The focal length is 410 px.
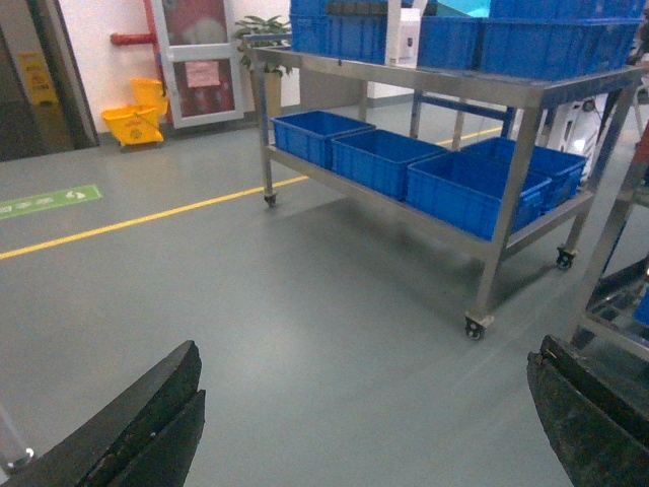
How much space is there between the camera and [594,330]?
1240 millimetres

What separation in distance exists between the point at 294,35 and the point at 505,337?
68.35 inches

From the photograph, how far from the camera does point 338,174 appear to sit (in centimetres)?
192.9

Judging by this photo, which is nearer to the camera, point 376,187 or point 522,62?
point 522,62

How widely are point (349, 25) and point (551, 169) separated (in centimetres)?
106.7

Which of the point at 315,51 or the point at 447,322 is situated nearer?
the point at 447,322

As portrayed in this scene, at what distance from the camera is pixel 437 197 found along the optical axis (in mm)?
1520

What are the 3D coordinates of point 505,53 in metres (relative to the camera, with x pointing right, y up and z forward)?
(0.586, 0.690, 1.399)

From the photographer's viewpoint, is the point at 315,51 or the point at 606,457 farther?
the point at 315,51

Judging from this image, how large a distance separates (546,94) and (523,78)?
0.957ft

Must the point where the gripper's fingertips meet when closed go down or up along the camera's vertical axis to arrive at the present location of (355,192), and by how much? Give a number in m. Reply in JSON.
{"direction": "up", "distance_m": 0.294}

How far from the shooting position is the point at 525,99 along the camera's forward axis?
1.11 m

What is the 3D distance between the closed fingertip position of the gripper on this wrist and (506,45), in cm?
158.9

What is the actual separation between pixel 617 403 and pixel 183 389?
8.7cm

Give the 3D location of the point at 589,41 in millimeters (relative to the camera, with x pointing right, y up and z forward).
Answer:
(774, 648, 1239)

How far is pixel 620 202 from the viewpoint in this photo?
1075mm

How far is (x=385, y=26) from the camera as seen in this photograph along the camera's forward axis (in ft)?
5.07

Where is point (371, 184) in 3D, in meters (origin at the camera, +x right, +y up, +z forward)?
(0.160, 0.301, 1.773)

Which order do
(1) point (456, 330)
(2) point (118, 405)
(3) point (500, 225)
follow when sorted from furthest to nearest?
1. (1) point (456, 330)
2. (3) point (500, 225)
3. (2) point (118, 405)

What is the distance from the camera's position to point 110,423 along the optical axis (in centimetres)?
7.2

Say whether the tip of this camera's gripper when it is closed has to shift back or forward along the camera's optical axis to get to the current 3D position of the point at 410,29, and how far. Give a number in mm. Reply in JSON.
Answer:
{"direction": "forward", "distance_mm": 1372}

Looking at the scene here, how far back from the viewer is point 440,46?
5.053 ft

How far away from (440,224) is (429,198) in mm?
115

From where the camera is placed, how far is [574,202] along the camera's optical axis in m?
1.69

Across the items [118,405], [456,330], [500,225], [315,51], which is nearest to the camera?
[118,405]

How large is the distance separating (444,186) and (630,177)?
56.5cm

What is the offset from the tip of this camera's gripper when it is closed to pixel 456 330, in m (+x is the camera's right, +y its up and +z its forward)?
(0.466, -0.275, 1.494)
